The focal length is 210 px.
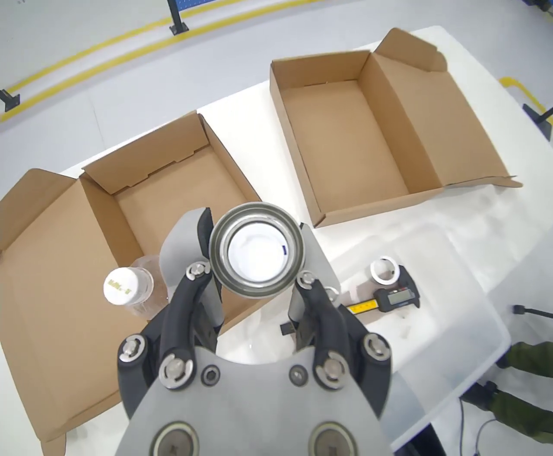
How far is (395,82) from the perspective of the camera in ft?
1.253

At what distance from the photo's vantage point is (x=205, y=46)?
1572mm

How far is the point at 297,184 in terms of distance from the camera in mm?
391

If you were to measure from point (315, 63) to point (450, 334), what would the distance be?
0.548 metres

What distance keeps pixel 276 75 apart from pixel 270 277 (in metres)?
0.447

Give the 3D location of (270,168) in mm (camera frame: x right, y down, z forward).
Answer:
(17, -119, 397)

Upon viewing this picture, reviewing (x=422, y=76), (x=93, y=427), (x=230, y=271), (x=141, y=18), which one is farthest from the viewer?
(x=141, y=18)

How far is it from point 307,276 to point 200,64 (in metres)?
1.983

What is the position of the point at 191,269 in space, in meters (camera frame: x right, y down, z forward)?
(-0.033, 0.018, 0.098)

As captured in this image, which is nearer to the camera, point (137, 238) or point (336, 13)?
point (137, 238)

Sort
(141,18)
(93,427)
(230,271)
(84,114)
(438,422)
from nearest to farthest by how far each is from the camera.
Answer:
1. (230,271)
2. (93,427)
3. (438,422)
4. (84,114)
5. (141,18)

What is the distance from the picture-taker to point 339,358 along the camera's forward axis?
62 mm

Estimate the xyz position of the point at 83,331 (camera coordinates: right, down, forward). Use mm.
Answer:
(-251, 142, 275)

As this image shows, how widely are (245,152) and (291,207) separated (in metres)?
0.143

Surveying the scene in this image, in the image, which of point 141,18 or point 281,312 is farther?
point 141,18

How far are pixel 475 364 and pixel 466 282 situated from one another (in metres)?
0.163

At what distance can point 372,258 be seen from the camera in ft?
1.177

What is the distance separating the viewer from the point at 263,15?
1688 millimetres

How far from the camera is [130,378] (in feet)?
0.206

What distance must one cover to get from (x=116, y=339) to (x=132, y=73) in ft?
6.487

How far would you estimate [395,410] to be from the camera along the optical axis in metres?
0.251

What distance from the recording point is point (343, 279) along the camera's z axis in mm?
348

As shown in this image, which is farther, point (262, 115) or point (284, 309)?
point (262, 115)
